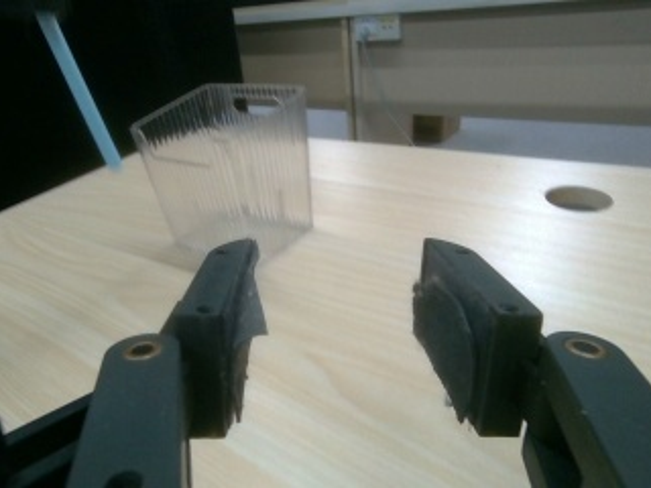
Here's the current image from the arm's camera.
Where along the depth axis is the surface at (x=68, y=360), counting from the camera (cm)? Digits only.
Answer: 26.8
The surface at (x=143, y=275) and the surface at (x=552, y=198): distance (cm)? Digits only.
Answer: 34.3
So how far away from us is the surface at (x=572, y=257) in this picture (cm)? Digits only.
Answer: 31.3
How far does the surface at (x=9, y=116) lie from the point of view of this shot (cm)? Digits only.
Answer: 75.4
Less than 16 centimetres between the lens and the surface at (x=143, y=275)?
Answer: No
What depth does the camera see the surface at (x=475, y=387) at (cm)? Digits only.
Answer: 7.8
